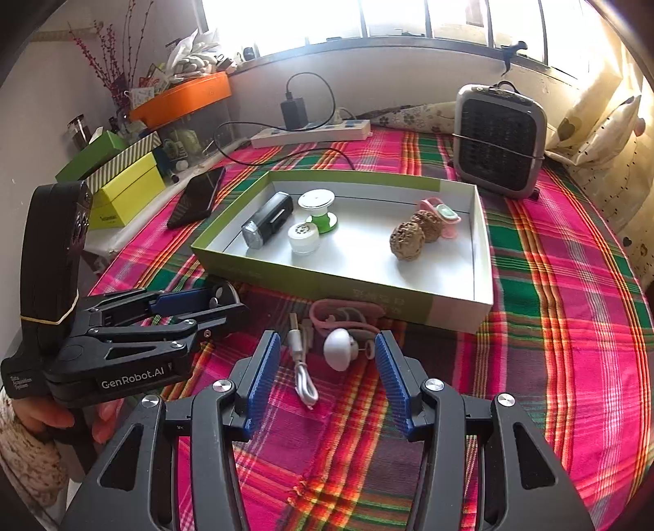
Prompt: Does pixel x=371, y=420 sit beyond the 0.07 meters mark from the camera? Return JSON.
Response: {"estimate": true}

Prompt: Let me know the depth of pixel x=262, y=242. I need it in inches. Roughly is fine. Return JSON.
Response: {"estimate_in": 9}

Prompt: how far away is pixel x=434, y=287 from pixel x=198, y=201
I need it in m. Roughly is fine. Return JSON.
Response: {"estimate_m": 0.34}

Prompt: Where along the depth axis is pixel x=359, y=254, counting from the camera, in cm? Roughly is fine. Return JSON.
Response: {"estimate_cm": 22}

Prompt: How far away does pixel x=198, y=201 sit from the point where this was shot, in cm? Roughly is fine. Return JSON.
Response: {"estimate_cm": 34}

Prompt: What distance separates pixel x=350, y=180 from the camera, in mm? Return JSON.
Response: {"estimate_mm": 262}

